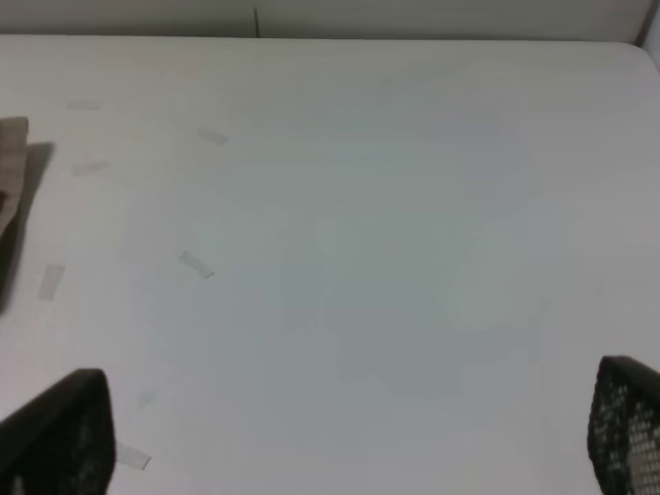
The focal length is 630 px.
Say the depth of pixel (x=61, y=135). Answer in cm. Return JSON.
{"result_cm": 56.9}
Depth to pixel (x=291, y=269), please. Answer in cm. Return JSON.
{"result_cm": 47.8}
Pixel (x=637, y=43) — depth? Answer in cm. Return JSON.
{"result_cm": 69.2}
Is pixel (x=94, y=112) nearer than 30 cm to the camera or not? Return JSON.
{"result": false}
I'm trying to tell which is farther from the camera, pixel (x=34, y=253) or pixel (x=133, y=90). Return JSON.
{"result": "pixel (x=133, y=90)"}
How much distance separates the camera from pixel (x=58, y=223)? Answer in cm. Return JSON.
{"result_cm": 50.2}
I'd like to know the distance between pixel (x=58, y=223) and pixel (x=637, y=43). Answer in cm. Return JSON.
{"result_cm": 61.6}
